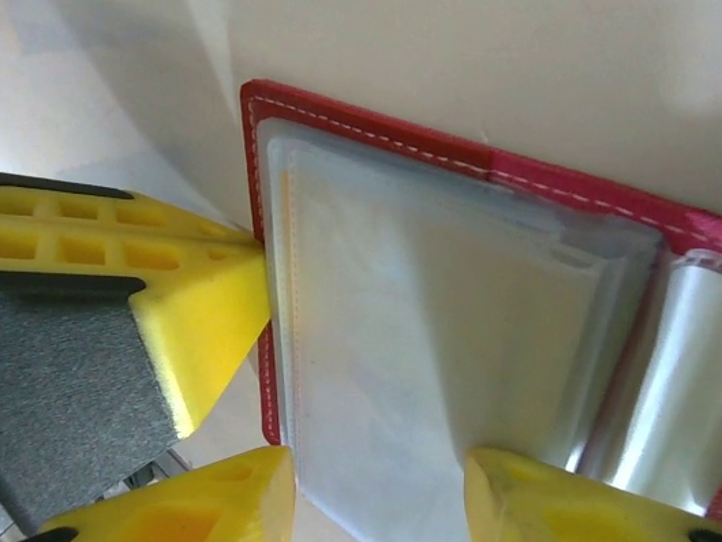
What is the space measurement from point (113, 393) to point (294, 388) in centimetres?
3.9

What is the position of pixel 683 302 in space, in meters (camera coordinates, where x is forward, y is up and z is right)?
(0.062, -0.004, 0.038)

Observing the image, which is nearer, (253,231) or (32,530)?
(32,530)

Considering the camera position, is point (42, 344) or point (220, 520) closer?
point (220, 520)

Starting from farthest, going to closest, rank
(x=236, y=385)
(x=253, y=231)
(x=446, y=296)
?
1. (x=236, y=385)
2. (x=253, y=231)
3. (x=446, y=296)

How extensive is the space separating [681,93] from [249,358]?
13.0 centimetres

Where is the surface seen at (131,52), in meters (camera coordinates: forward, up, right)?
(0.139, 0.056, -0.059)

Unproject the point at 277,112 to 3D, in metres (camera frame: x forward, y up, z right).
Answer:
(0.103, 0.030, -0.016)

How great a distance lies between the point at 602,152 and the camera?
0.07m

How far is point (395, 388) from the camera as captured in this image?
0.322 ft

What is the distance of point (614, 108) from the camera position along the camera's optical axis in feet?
0.21

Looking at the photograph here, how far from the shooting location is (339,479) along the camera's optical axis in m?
0.12

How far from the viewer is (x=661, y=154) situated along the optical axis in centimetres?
6.2

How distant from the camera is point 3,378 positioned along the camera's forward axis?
0.09 m

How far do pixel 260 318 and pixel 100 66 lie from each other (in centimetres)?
9.1

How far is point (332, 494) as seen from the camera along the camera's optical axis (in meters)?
0.13

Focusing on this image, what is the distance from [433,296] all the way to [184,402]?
0.05 meters

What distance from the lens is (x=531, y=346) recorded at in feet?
0.24

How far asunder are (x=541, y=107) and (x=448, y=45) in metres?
0.02

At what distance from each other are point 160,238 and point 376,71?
0.06 meters

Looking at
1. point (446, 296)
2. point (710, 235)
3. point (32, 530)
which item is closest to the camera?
point (710, 235)

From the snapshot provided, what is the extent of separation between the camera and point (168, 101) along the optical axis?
13.5 cm

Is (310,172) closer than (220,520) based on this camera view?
No
